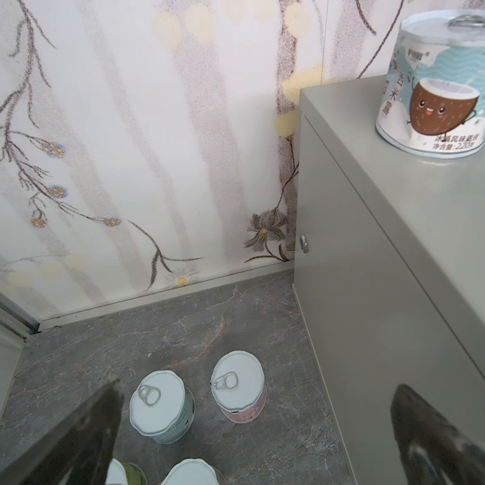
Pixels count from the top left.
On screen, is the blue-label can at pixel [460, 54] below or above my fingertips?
Above.
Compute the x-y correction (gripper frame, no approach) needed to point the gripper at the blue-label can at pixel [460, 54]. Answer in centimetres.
11.3 cm right; 10.6 cm up.
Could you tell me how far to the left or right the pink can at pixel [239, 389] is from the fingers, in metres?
0.018 m left.
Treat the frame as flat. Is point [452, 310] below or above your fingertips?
Above.
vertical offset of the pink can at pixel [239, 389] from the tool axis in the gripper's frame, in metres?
0.248 m down.
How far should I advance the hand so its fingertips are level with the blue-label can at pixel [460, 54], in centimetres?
About 11.0 cm.
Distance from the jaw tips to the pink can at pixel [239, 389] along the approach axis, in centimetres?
About 18.2 cm.
